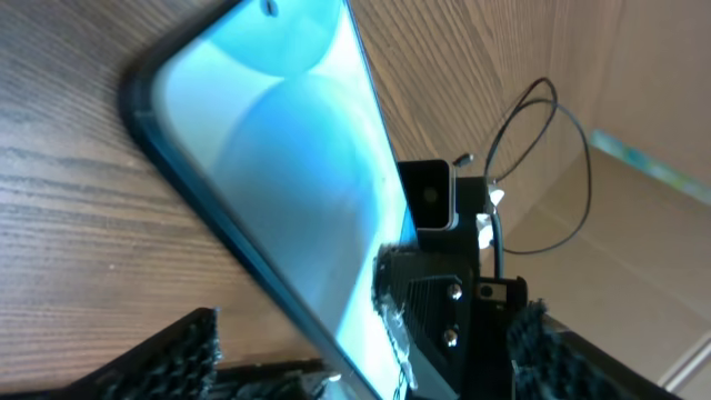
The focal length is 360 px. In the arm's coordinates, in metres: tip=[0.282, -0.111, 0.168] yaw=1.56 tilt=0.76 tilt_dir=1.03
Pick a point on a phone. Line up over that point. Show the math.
Phone: at (250, 110)
Going straight down, the gripper lands at: (337, 309)
Offset right in the image ≈ -0.004 m
Offset up in the image ≈ 0.055 m
Image right, in the arm's axes = (cos(yaw), sin(yaw)) = (cos(1.56), sin(1.56)) = (0.011, 1.000)
Image up, in the arm's axes = (-sin(yaw), cos(yaw)) = (-1.000, 0.011)
Move = offset right · image right + offset up · image up = -0.004 · (0.011, 1.000) + 0.055 · (-1.000, 0.011) = (-0.055, -0.003) m
Goal = tip + move = (0.282, -0.111) + (-0.055, -0.003) = (0.227, -0.114) m
Distance to move = √((-0.055)² + (-0.003)²) = 0.055 m
Lined up already (within 0.02 m)? 0.055 ≥ 0.02, so no
